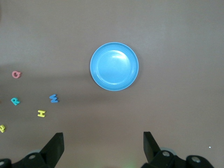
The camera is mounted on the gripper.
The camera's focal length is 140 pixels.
### What is the separation between the fingertips and the blue plate near (114, 66)?
A. 603 mm B. 428 mm C. 303 mm
B.

